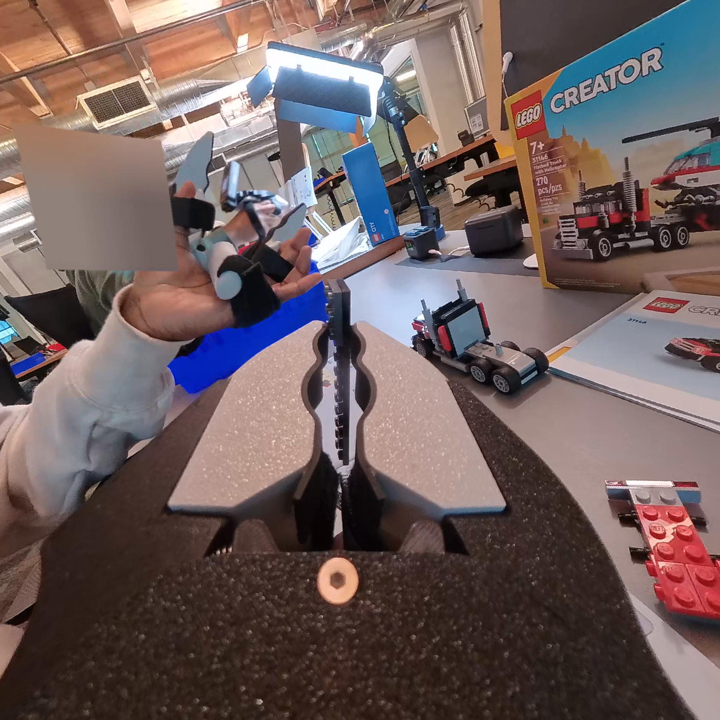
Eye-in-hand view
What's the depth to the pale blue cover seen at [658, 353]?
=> Its depth is about 0.8ft.
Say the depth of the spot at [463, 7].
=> About 14.7ft from the camera.
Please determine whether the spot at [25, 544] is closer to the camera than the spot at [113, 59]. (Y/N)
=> Y
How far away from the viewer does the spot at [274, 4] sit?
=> 13.0ft.
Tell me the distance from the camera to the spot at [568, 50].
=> The spot at [568, 50] sits about 1.1ft away.
